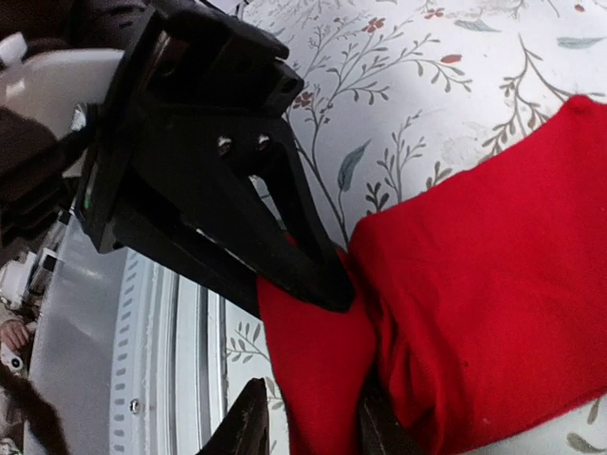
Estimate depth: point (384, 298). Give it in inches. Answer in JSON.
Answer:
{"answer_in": 4.0}
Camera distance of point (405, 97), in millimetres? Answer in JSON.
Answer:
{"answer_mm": 145}
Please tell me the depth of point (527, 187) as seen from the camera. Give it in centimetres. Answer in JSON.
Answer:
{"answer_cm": 8.8}
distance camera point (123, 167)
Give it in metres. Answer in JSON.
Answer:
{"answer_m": 0.087}
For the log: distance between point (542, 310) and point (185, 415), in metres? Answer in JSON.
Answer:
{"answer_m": 0.162}
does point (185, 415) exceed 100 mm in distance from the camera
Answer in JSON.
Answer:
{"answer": true}
